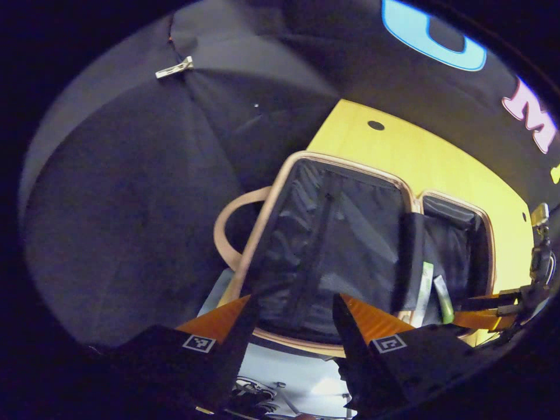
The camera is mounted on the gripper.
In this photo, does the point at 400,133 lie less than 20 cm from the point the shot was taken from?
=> no
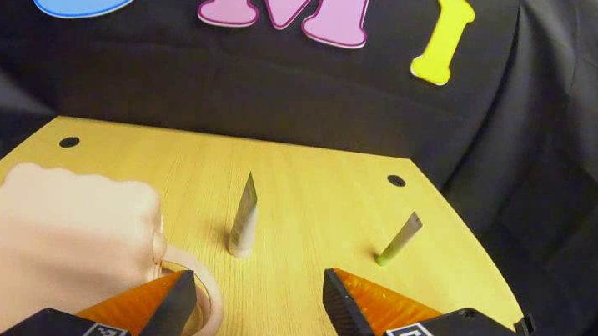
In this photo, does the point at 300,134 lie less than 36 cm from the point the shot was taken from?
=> no
